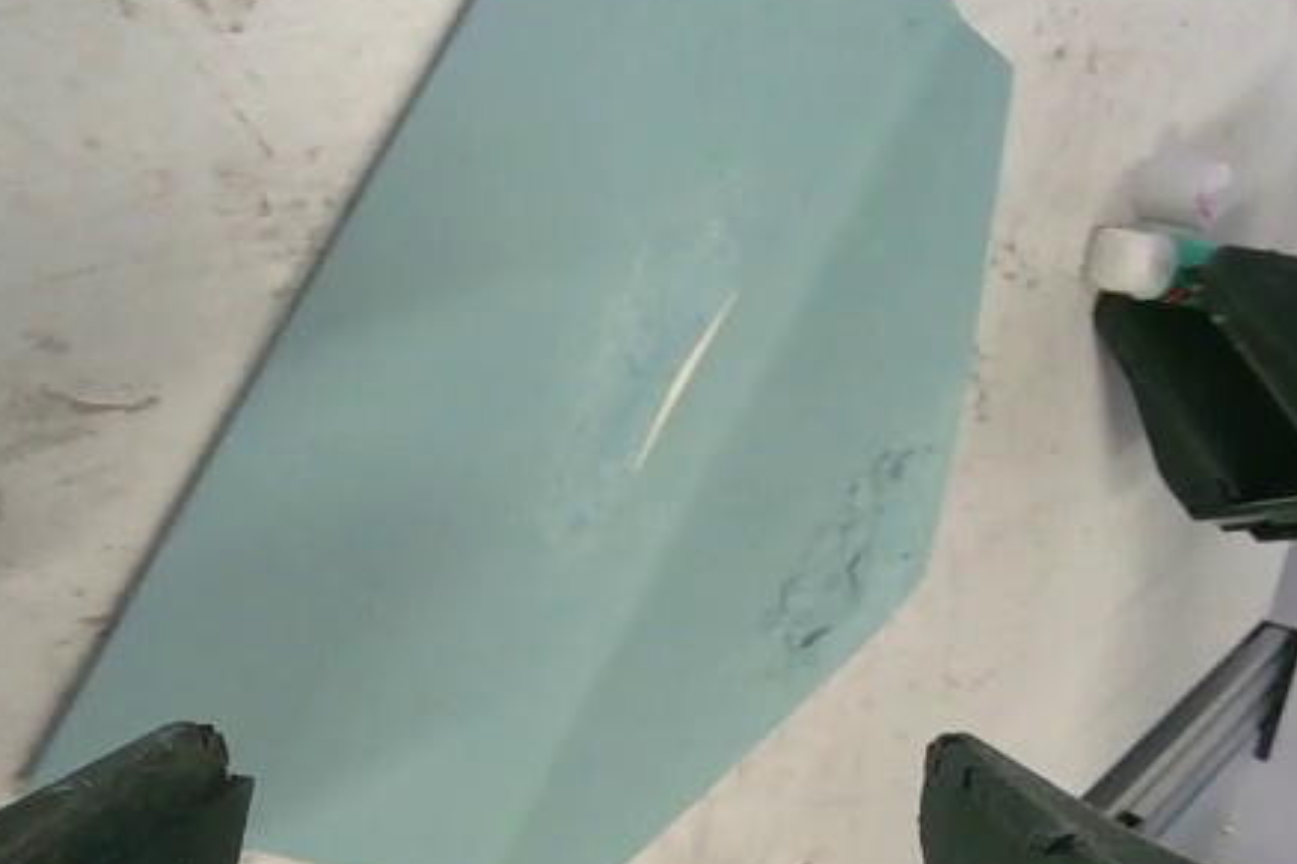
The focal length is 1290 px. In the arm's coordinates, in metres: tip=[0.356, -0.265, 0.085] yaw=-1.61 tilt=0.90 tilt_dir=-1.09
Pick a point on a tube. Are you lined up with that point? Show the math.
Tube: pixel (1138, 256)
Where the gripper would land if lowered vertically: (221, 563)
Error right in the image ≈ 0.293 m
Error up in the image ≈ 0.002 m
Image right, in the arm's axes = (cos(yaw), sin(yaw)) = (cos(-1.61), sin(-1.61)) = (-0.039, -0.999)
Image up, in the arm's axes = (-sin(yaw), cos(yaw)) = (0.999, -0.039)
Move = error right × image right + error up × image up = 0.293 × (-0.039, -0.999) + 0.002 × (0.999, -0.039) = (-0.009, -0.293) m
Target = tip + move = (0.356, -0.265) + (-0.009, -0.293) = (0.347, -0.558) m
Distance to move = √((-0.009)² + (-0.293)²) = 0.293 m
Lined up (within 0.02 m)? 0.293 ≥ 0.02, so no
